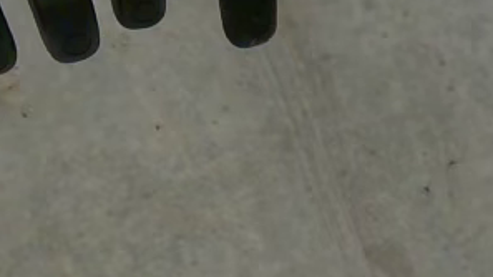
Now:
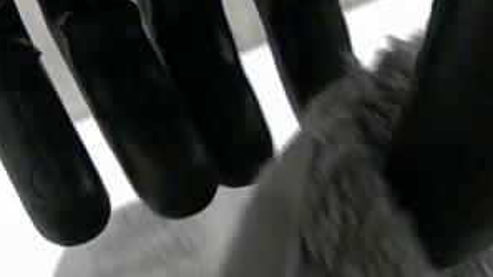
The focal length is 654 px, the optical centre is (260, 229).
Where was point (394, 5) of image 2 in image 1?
out of view
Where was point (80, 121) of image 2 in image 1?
out of view
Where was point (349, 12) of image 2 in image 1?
out of view
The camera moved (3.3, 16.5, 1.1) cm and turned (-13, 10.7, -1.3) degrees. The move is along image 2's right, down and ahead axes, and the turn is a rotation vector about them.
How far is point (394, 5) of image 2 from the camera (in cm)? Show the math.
In image 1: out of view, so can't triangulate
Depth by eye: about 71.5 cm
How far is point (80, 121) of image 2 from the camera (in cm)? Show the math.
In image 1: out of view, so can't triangulate
Depth by eye: about 66.7 cm
